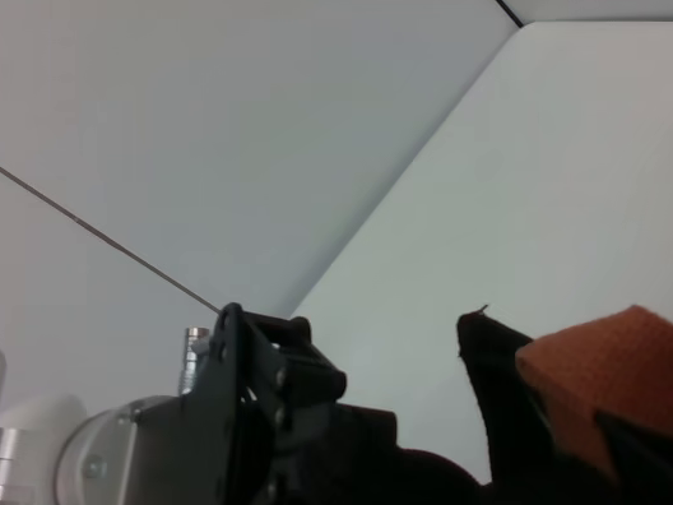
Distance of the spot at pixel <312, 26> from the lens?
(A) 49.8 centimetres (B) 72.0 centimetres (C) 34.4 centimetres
B
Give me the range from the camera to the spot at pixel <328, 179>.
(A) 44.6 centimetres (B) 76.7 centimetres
B
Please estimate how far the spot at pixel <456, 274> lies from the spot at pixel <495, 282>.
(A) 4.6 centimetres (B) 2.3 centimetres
A
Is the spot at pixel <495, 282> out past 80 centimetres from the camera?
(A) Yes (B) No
B
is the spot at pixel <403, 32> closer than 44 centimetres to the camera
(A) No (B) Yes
A
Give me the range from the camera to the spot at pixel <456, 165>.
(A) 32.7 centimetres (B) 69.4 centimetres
B
